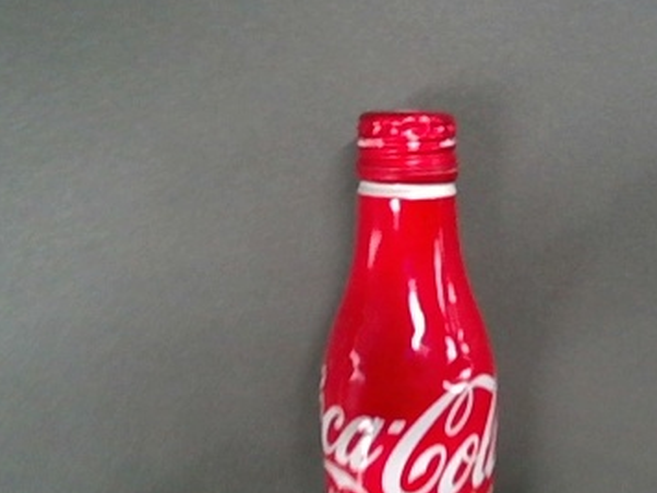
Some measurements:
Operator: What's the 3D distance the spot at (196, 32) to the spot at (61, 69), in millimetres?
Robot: 40 mm
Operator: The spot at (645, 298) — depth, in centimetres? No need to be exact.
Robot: 23 cm
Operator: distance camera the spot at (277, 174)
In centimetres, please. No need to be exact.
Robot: 22 cm
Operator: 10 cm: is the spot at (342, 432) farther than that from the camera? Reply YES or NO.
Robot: YES
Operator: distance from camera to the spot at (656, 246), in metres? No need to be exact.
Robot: 0.22 m
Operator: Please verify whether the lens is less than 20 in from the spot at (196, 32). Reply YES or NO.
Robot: YES
